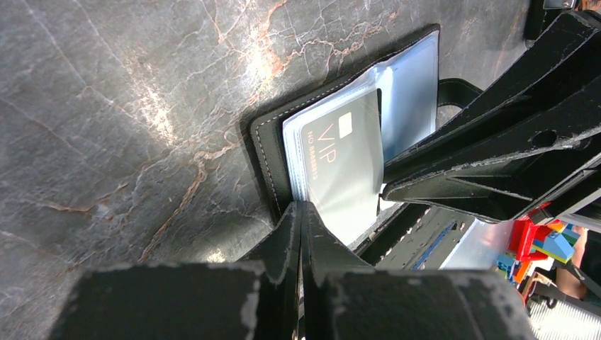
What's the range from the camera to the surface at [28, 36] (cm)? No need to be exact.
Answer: 7
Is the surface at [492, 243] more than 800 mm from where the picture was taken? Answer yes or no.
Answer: no
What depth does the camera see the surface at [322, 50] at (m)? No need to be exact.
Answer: 0.14
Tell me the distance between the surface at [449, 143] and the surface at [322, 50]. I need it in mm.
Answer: 88
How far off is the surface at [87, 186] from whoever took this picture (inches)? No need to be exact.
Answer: 3
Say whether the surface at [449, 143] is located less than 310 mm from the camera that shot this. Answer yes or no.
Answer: yes
